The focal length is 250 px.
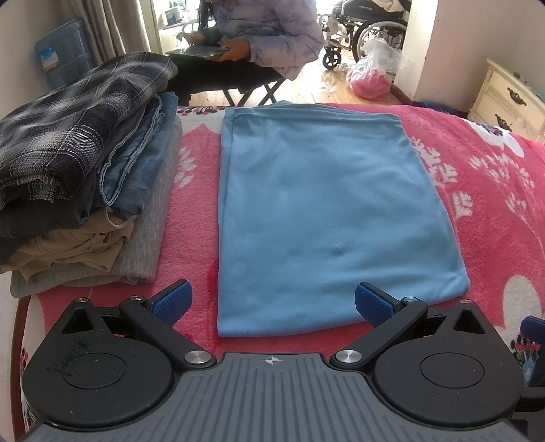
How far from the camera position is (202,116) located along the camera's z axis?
13.06 inches

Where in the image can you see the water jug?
[65,61]

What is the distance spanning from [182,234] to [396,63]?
1.672m

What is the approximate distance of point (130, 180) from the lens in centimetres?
17.4

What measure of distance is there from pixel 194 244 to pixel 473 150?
444mm

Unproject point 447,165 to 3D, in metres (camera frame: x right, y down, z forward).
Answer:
(0.247, -0.083, 0.292)

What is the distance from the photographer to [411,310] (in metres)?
0.079

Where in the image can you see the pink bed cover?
(494, 204)

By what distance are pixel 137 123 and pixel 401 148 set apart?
0.985ft

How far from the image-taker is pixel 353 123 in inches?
12.09

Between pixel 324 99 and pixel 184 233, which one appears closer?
pixel 184 233

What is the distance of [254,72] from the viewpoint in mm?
753

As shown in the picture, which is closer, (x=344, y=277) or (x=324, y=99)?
(x=344, y=277)

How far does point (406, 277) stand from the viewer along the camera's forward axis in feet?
0.666

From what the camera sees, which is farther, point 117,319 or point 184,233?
point 184,233

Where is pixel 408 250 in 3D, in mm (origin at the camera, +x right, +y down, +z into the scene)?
(127, 26, 215)

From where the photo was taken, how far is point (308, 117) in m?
0.310

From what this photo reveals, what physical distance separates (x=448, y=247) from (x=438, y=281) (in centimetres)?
4.0

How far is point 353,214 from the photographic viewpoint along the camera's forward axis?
23.7 cm
